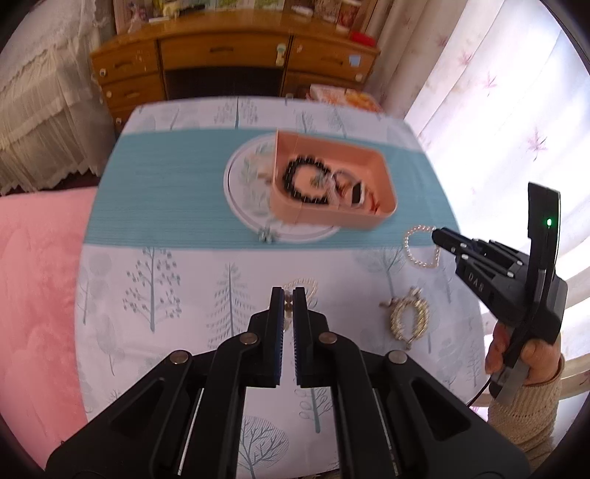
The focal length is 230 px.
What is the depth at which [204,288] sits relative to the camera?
0.255m

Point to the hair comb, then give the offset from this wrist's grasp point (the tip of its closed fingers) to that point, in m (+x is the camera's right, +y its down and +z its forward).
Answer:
[409, 317], offset (0.174, 0.089, 0.147)

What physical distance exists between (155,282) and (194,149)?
0.225 meters

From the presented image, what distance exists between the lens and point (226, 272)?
0.268 meters

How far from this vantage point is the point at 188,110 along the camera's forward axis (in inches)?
15.08

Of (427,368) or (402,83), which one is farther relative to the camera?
(402,83)

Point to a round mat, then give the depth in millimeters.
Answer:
(243, 184), 326 millimeters

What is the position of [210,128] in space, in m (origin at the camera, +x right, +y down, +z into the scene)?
(-0.144, -0.190, 0.368)

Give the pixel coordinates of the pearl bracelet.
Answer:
(420,245)

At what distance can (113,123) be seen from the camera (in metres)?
0.793

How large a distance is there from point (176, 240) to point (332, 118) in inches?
15.19

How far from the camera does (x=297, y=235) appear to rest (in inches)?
12.03

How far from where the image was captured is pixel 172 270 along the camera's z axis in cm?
25.5

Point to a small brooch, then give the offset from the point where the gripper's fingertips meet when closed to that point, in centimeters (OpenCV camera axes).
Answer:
[268, 235], offset (-2.7, -3.0, 16.5)

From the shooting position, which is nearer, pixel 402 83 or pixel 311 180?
pixel 311 180

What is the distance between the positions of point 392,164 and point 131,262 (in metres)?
0.481

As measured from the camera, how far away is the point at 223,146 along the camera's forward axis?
352 millimetres

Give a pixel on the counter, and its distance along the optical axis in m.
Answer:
(155, 280), 0.245 m

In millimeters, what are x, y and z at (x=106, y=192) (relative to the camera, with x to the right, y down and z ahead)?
(-300, -64, 280)

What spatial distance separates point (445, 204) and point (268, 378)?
0.480 meters

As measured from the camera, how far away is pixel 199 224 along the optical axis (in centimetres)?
28.8

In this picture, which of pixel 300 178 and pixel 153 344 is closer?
pixel 153 344
